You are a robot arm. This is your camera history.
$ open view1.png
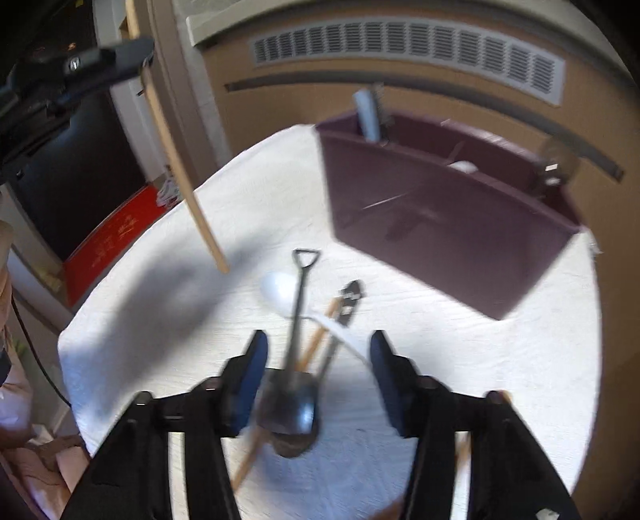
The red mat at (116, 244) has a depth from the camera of 1178 mm.
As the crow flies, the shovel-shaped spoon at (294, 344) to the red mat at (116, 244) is 1642 mm.
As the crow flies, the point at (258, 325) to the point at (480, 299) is 168 mm.
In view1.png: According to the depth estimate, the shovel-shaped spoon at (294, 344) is 168 mm from the camera.
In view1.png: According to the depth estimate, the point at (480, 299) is 153 mm from the camera.
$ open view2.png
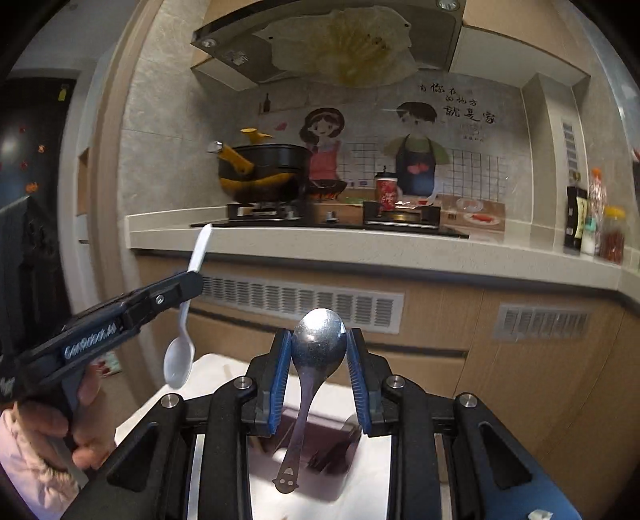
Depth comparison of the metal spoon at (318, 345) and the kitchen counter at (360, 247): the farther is the kitchen counter.
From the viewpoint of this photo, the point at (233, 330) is 566 mm away.
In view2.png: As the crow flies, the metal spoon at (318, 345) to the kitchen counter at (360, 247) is 289 mm.
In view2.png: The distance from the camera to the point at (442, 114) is 742 mm.
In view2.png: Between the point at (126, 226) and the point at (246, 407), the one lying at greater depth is the point at (126, 226).
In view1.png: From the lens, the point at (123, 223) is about 1303 mm away.
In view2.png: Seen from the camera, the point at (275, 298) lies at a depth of 501 mm.
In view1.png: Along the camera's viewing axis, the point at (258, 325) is 180 mm out.
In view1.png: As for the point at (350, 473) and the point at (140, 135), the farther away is the point at (140, 135).
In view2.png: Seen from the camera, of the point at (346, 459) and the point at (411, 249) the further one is the point at (411, 249).
